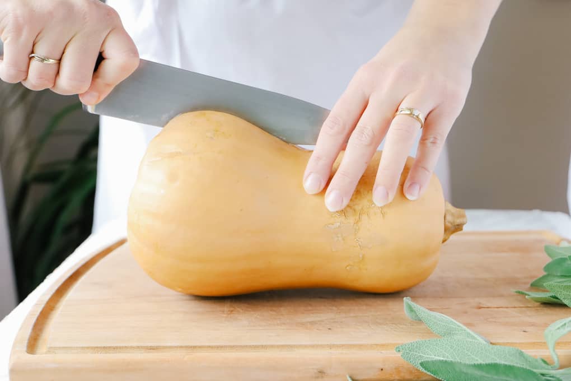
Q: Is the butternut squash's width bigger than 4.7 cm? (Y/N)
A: Y
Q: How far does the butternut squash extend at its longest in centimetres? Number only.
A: 21.7
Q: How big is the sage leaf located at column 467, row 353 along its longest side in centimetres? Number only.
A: 8.8
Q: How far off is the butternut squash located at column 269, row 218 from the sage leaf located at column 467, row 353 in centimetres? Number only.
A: 17.4
